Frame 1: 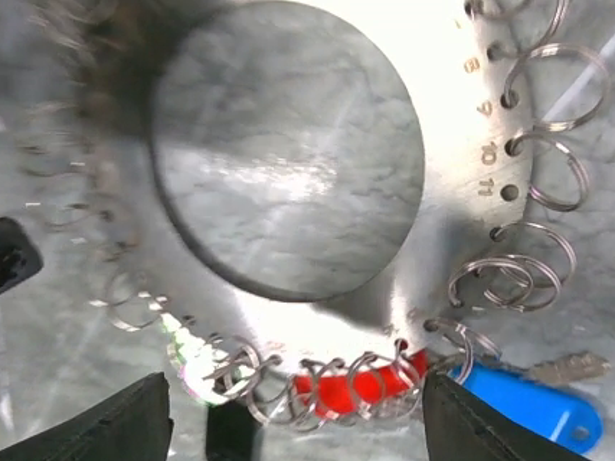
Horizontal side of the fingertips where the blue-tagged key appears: right
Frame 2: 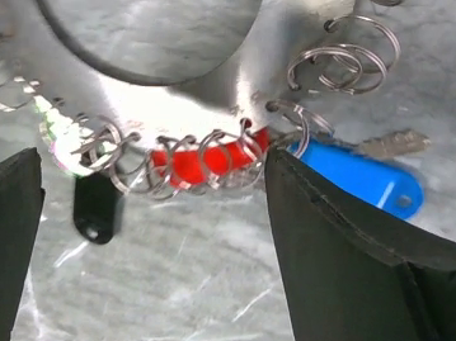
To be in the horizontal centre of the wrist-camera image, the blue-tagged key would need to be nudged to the left.
